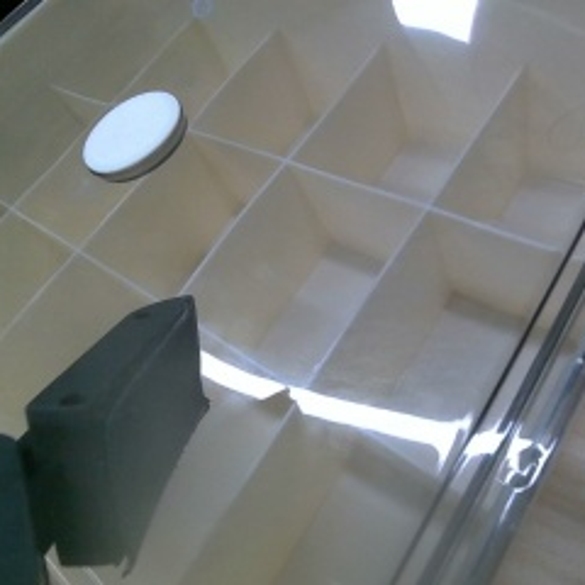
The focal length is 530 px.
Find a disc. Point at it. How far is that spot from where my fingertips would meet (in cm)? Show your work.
Where the fingertips would meet: at (396, 332), depth ≈ 11.2 cm
Disc: at (132, 135), depth ≈ 16.0 cm
Ahead = object depth - fingertip depth = 16.0 - 11.2 = 4.8 cm
Right of the fingertips ≈ -7.6 cm
Down from the fingertips ≈ -5.6 cm
Straight-line distance = sqrt(ahead^2 + right^2 + down^2) = sqrt(4.8^2 + (-7.6)^2 + (-5.6)^2) = 10.6 cm
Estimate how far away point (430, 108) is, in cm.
20.6
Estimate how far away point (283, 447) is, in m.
0.13
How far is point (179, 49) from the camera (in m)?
0.25
